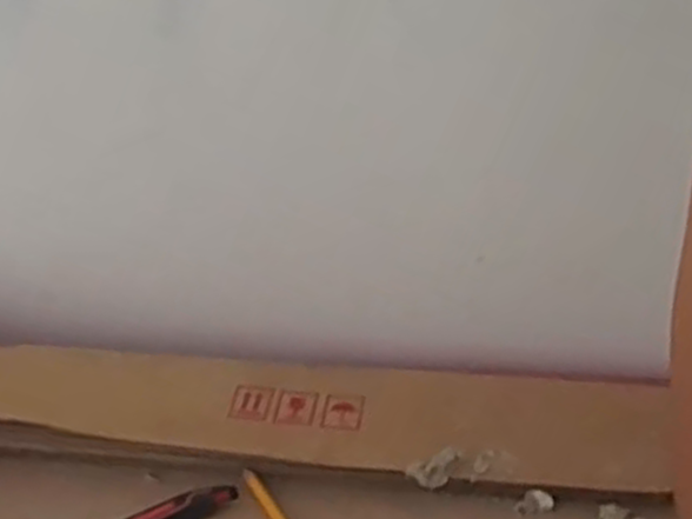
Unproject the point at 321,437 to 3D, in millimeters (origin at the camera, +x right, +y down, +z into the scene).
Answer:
(-15, 110, 571)

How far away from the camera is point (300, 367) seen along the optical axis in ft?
2.031

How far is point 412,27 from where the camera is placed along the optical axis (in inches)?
21.62

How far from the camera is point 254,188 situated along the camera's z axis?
0.589 m

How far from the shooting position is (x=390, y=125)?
57.3cm

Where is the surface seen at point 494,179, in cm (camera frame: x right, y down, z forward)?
(8.9, -4.6, 57.2)

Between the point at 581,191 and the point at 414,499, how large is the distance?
0.669 ft

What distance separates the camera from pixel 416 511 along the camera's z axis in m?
0.535

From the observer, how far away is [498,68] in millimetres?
551

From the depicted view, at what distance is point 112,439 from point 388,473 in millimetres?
180

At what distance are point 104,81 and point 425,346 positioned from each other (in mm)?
253

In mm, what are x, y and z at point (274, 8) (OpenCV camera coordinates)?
(-39, -136, 542)

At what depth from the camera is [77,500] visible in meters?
0.569

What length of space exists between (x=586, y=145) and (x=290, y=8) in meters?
0.183

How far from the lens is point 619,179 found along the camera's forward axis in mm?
542

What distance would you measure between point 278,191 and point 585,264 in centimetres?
19.1

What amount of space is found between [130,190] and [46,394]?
0.469 ft

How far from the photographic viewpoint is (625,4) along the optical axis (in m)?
0.516
